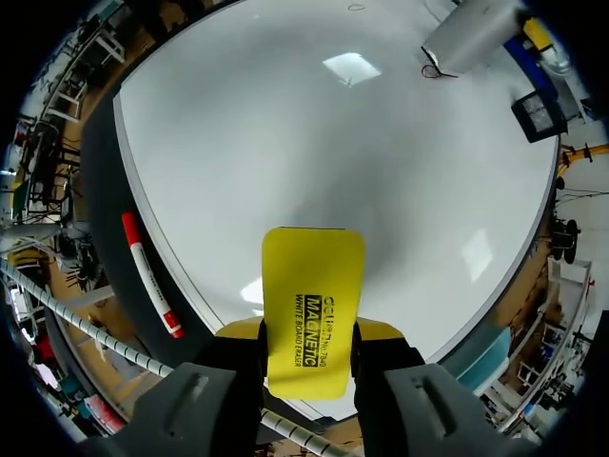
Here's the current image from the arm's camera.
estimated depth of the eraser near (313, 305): 8.6 centimeters
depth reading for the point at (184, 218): 15.1 centimeters
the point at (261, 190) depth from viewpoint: 15.1 centimeters
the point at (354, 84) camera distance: 14.8 centimeters
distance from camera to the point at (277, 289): 8.7 centimeters
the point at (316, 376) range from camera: 8.7 centimeters
